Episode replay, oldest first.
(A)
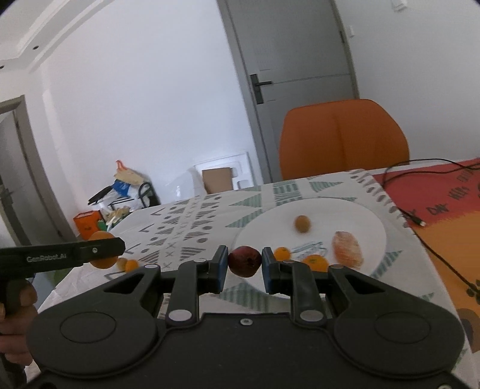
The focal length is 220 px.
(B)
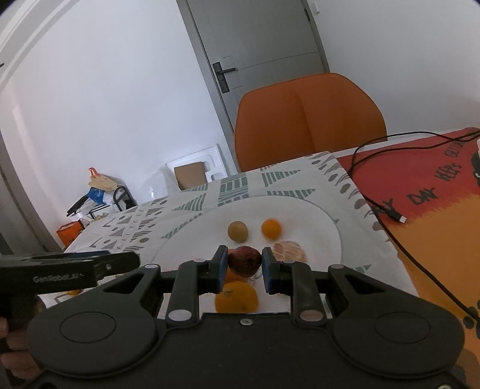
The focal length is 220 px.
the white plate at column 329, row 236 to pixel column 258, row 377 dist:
18.3 cm
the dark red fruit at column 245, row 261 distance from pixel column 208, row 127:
161.8 cm
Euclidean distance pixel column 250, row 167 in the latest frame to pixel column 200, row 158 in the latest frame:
113.8 cm
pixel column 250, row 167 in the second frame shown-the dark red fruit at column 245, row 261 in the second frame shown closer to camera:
the dark red fruit at column 245, row 261 in the second frame shown
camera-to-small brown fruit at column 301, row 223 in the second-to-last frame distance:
34.3 cm
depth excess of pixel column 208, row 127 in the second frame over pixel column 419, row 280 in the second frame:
145.8 cm
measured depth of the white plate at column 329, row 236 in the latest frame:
20.2 cm
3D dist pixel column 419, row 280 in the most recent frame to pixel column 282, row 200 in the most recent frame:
18.4 cm
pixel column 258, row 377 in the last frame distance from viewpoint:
3.6 cm
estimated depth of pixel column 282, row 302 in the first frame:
24.2 cm
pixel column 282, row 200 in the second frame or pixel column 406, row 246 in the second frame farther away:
pixel column 282, row 200 in the second frame
